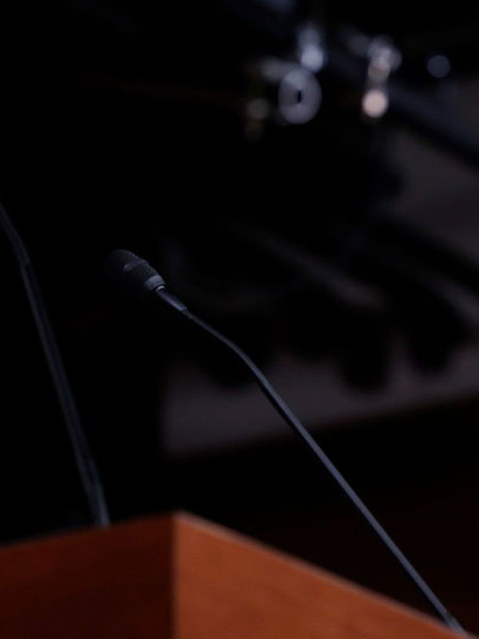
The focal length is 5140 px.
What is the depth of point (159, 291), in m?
3.579
